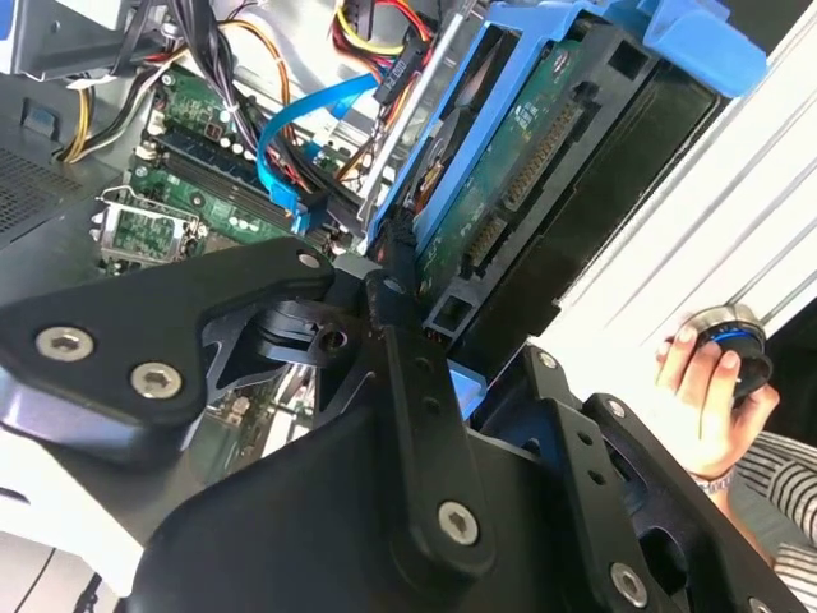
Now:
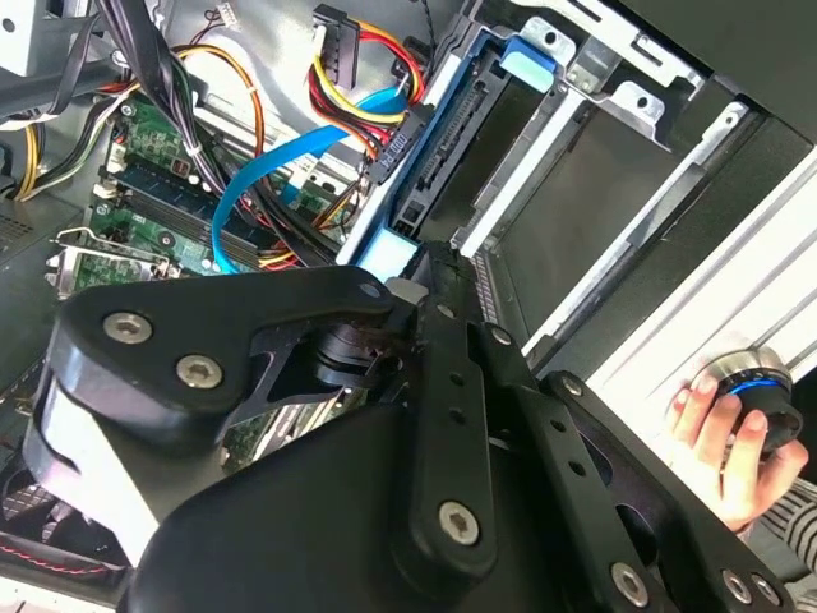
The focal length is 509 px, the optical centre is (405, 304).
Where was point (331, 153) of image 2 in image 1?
[347, 121]
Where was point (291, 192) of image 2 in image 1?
[314, 148]
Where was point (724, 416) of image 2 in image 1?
[704, 362]
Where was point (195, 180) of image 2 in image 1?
[227, 143]
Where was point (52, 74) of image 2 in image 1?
[115, 40]
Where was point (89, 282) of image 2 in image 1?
[126, 241]
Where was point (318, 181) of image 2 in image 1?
[335, 147]
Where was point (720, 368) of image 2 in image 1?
[700, 322]
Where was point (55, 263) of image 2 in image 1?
[99, 220]
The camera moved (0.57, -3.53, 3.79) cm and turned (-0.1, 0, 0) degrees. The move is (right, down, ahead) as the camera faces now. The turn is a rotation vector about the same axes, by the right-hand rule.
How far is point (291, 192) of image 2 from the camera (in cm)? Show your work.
Match in image 1: (314, 148)
Lens distortion: small
Corrected for the turn = (314, 148) rotated by (0.1, 0, 0) degrees = (314, 147)
Parallax in y = 147 − 192 = -45 px
Pixels from centre = 147 − 304 = -157 px
Depth = (focal length × move down − pixels from centre × move ahead) / parallax = (509 × (-3.53) − (-157) × 3.79) / (-45) = (-1796.77 − (-595.03)) / (-45) = -1201.74 / (-45) = 26.7 cm
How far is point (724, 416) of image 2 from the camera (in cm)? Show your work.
Match in image 1: (704, 362)
Lens distortion: small
Corrected for the turn = (704, 362) rotated by (0.1, 0, 0) degrees = (704, 361)
Parallax in y = 361 − 416 = -55 px
Pixels from centre = 361 − 304 = 57 px
Depth = (focal length × move down − pixels from centre × move ahead) / parallax = (509 × (-3.53) − 57 × 3.79) / (-55) = (-1796.77 − 216.03) / (-55) = -2012.8 / (-55) = 36.6 cm
